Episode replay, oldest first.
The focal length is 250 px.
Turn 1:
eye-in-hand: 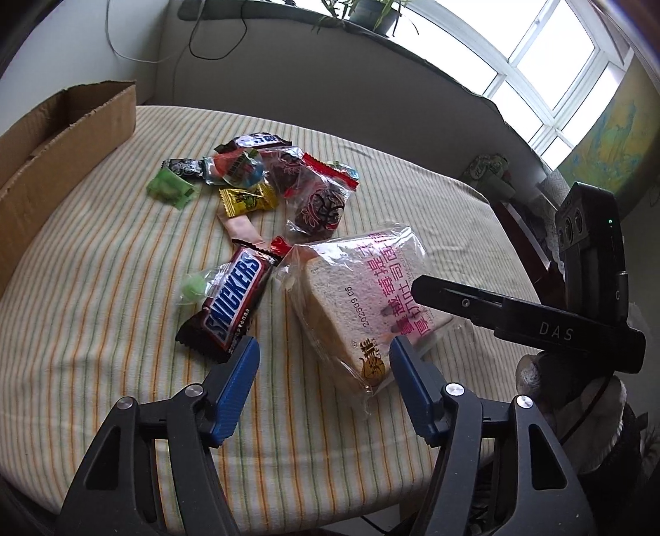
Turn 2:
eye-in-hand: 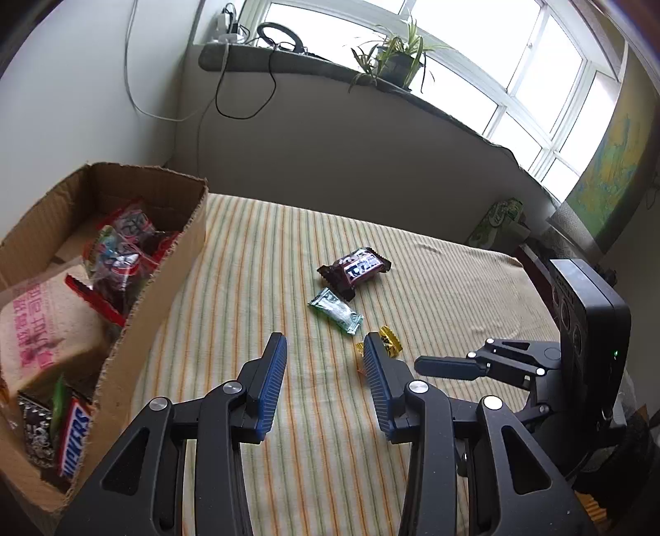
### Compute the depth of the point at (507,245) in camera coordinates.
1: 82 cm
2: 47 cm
1

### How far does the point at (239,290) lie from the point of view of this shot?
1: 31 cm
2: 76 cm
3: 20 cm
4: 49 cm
3

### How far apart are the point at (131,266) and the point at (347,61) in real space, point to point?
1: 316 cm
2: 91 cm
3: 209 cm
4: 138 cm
4

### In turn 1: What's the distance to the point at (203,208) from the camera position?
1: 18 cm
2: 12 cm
1

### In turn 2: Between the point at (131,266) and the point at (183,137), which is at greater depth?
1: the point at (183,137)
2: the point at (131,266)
1

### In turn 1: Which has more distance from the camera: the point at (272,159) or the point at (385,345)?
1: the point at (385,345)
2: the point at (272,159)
2

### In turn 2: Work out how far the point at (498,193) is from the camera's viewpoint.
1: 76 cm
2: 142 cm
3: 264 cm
1

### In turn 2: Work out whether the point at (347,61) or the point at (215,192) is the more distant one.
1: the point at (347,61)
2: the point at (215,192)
1

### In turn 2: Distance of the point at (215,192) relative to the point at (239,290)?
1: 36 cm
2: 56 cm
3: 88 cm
2

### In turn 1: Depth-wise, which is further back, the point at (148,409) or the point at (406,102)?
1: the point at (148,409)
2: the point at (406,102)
2

